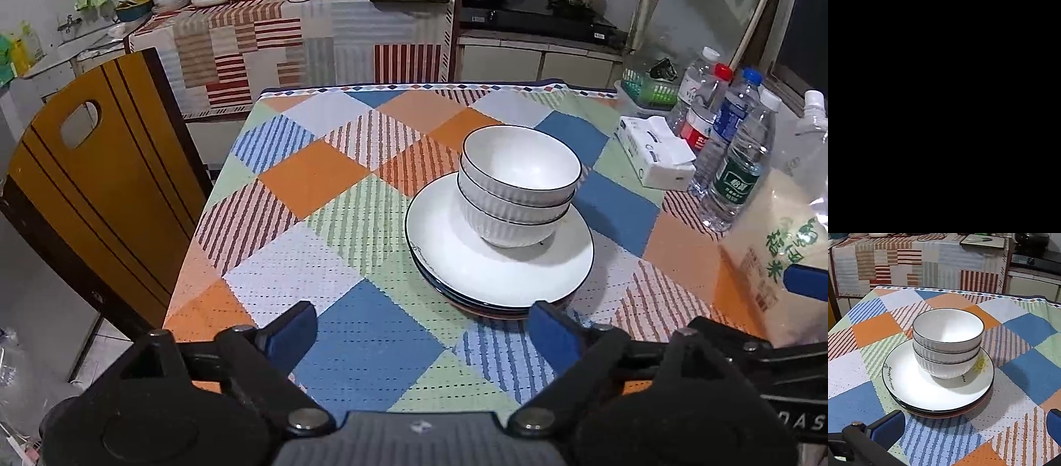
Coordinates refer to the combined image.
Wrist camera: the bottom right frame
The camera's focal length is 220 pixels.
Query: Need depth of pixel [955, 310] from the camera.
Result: The camera is 422 millimetres from pixel [955, 310].
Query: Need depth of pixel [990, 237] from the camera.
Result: The camera is 1460 millimetres from pixel [990, 237].
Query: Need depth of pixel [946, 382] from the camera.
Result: The camera is 408 millimetres from pixel [946, 382].
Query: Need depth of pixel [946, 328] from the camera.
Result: The camera is 428 millimetres from pixel [946, 328].
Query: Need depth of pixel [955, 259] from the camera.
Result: The camera is 1386 millimetres from pixel [955, 259].
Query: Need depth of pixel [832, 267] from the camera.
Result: The camera is 1618 millimetres from pixel [832, 267].
